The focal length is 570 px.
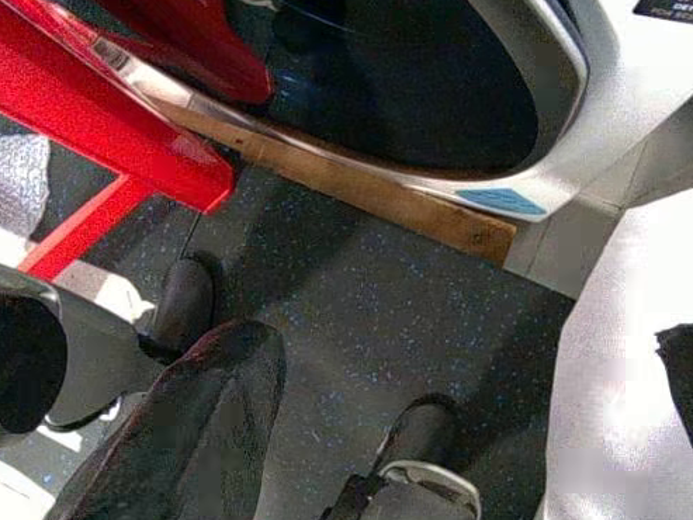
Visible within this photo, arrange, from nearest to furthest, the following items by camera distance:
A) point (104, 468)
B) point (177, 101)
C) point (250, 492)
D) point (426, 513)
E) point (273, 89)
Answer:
point (104, 468), point (250, 492), point (426, 513), point (273, 89), point (177, 101)

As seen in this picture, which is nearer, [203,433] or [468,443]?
[203,433]

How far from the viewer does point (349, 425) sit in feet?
2.124

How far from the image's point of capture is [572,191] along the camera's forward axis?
517 millimetres

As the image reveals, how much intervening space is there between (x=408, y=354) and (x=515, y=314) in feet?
0.424

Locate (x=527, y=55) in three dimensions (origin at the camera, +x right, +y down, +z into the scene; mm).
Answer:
(85, -95, 264)

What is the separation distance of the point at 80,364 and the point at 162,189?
0.250 metres

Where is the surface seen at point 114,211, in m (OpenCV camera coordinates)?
(-0.230, -0.048, 0.581)

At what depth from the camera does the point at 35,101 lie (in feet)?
1.515

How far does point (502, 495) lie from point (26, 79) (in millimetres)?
599

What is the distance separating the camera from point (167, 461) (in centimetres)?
6.2

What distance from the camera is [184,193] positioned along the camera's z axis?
2.103 ft

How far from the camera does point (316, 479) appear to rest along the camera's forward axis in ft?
2.127

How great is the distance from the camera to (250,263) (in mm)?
683

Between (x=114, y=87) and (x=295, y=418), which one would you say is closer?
(x=114, y=87)

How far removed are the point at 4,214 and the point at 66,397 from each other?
0.446 metres

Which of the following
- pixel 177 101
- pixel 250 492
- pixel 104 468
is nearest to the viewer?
pixel 104 468

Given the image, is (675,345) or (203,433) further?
(675,345)

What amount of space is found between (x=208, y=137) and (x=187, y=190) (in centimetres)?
16.9

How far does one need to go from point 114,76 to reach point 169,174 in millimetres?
110

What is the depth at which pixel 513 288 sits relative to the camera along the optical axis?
0.633 meters

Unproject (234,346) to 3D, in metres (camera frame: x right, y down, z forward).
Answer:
(-0.016, 0.013, 0.084)

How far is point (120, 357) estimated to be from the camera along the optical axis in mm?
462
